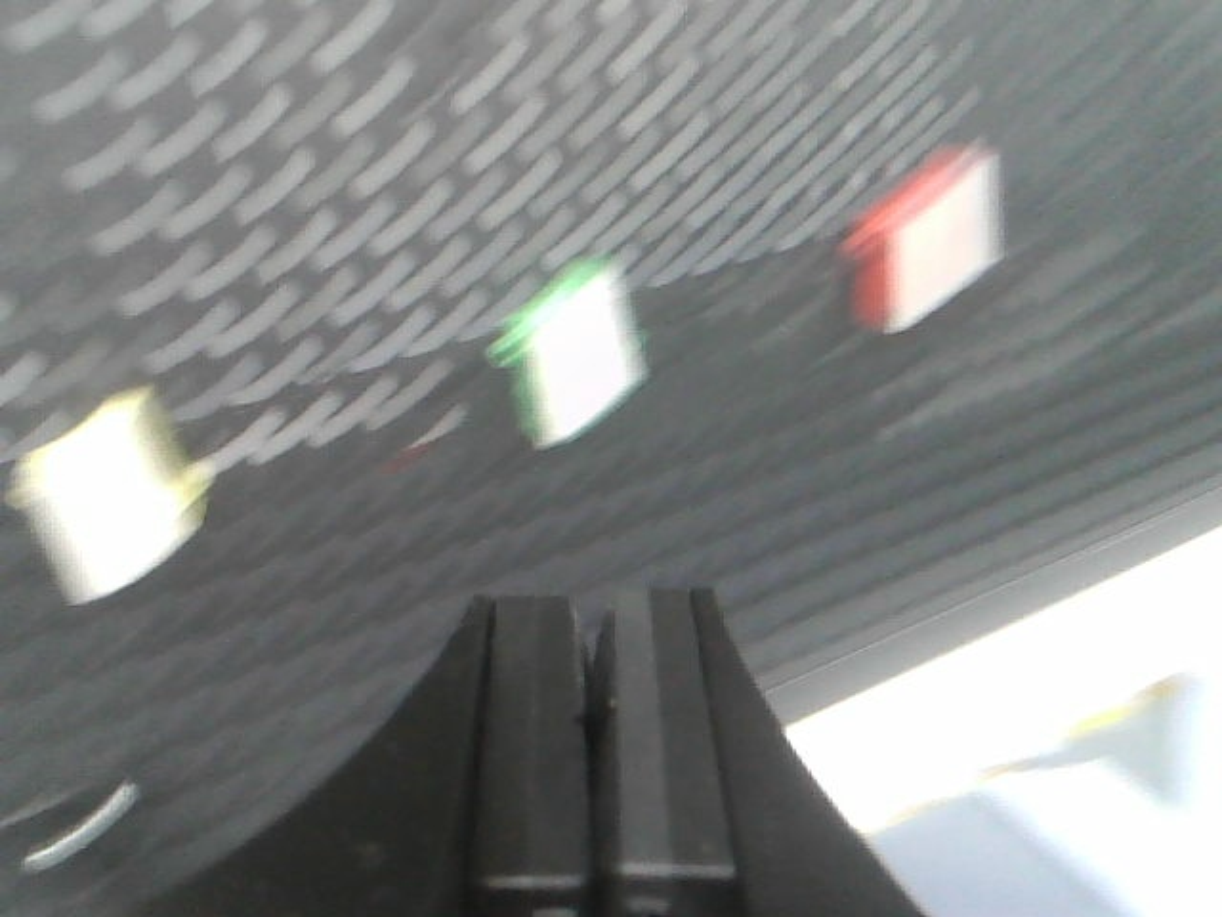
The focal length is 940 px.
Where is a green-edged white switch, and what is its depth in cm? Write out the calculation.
Location: (571, 356)
Opposite edges: (516, 399), (631, 305)
Apparent span = √((631 - 516)² + (399 - 305)²) = 149 px
Actual span ≈ 4.7 cm
Depth = focal length · actual span / apparent span = 940 · 4.7 / 149 = 29.7 cm
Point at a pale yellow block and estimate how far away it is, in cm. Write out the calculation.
Location: (105, 491)
Opposite edges: (69, 429), (160, 565)
Apparent span = √((160 - 69)² + (565 - 429)²) = 164 px
Actual span ≈ 4.4 cm
Depth = focal length · actual span / apparent span = 940 · 4.4 / 164 = 25.2 cm
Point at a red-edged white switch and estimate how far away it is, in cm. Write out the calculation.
Location: (928, 239)
Opposite edges: (852, 304), (1002, 177)
Apparent span = √((1002 - 852)² + (304 - 177)²) = 197 px
Actual span ≈ 6.8 cm
Depth = focal length · actual span / apparent span = 940 · 6.8 / 197 = 32.4 cm
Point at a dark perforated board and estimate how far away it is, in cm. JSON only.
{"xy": [342, 232], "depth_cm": 24.8}
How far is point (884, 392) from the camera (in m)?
0.34
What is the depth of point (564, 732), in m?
0.09
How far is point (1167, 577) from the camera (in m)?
0.39
